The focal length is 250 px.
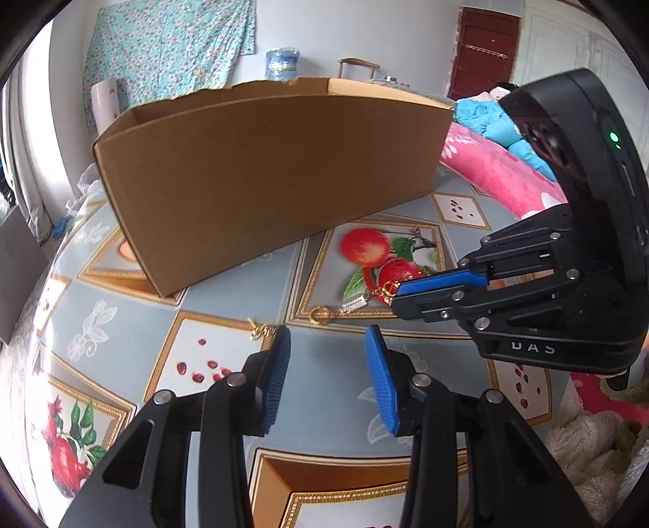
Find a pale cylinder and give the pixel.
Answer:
(104, 104)

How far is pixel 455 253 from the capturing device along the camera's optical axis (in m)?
0.210

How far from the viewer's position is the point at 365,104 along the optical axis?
0.139 meters

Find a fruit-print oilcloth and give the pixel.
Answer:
(227,350)

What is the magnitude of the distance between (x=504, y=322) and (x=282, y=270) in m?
0.145

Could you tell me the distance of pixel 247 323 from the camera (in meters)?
0.148

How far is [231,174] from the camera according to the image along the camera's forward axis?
0.125 meters

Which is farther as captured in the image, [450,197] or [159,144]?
[450,197]

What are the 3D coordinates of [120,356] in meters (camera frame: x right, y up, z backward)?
(-0.135, -0.054, -0.117)

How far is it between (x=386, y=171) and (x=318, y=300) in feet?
0.427

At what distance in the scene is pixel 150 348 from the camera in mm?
126

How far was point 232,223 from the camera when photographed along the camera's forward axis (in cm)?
15.1

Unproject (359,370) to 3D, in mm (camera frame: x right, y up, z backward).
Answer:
(20, -55, -133)

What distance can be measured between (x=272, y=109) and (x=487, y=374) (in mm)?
206

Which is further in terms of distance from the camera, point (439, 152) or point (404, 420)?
point (439, 152)

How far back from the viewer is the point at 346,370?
0.133 m

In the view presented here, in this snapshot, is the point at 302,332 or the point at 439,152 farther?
the point at 439,152

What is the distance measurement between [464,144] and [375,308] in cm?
44.9

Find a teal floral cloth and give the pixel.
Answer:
(171, 40)

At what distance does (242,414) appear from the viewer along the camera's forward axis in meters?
0.065
